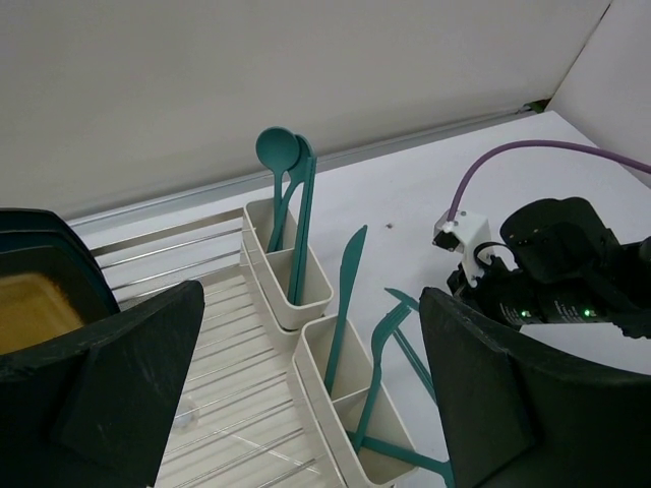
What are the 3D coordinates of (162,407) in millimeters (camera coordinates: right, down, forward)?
(-47, 46, 115)

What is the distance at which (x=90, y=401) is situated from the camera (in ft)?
0.27

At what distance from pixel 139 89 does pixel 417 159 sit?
46.3 cm

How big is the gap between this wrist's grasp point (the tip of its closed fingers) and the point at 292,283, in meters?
0.23

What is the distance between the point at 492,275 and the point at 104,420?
0.40 meters

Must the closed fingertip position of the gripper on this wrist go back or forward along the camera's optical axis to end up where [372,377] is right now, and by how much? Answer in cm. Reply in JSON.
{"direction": "forward", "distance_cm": 14.9}

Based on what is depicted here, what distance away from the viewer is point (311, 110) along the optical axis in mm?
634

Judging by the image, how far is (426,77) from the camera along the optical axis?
0.68 m

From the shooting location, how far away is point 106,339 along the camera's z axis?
0.293 ft

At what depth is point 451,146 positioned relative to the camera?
758 millimetres

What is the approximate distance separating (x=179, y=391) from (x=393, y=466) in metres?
0.21

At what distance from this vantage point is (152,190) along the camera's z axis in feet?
2.05

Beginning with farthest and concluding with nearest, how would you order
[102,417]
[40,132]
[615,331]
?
[615,331]
[40,132]
[102,417]

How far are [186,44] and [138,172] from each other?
0.21m

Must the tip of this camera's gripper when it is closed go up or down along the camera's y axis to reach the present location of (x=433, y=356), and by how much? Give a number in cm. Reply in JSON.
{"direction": "down", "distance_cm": 1.9}

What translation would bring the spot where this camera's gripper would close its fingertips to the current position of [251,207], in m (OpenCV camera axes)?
(-0.066, -0.055, 0.241)

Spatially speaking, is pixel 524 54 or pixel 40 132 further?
pixel 524 54

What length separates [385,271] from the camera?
1.888ft

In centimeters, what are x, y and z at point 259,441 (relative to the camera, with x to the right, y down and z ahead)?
(-6.8, 20.2, 41.2)

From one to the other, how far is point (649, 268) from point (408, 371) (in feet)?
0.91

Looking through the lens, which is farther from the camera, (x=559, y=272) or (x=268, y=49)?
(x=268, y=49)

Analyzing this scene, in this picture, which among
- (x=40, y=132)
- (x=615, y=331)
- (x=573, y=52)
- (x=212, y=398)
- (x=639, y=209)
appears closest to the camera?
(x=212, y=398)

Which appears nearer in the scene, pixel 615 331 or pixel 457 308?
pixel 457 308

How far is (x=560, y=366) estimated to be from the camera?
0.240 feet

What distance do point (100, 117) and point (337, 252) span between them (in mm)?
356

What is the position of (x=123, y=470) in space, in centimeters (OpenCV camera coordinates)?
(-4.8, 5.3, 9.5)

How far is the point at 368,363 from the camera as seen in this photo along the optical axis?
0.31 meters
